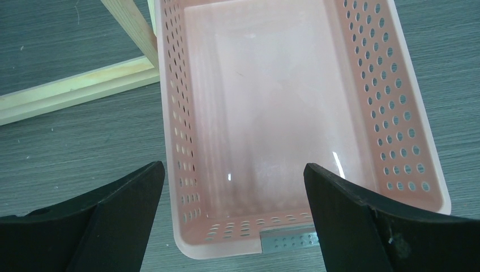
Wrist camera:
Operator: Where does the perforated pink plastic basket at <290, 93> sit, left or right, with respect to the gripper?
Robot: Right.
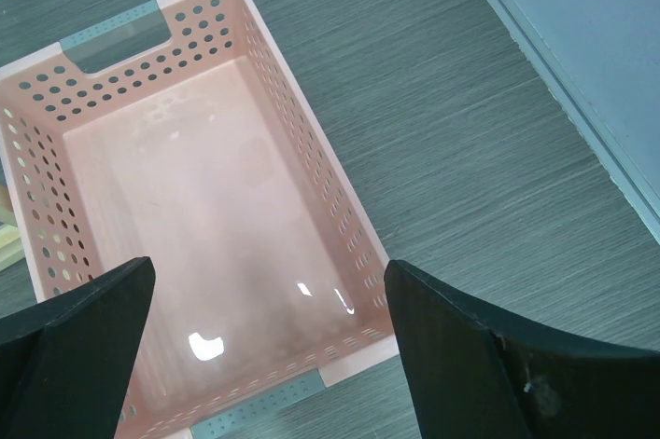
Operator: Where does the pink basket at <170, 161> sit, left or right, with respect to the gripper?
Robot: Left.
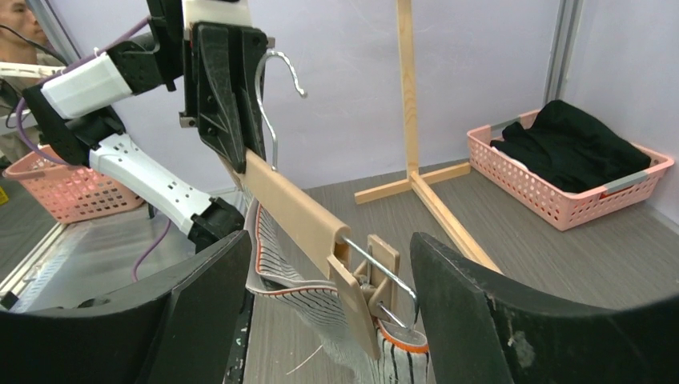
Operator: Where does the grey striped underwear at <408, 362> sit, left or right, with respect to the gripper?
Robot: Right.
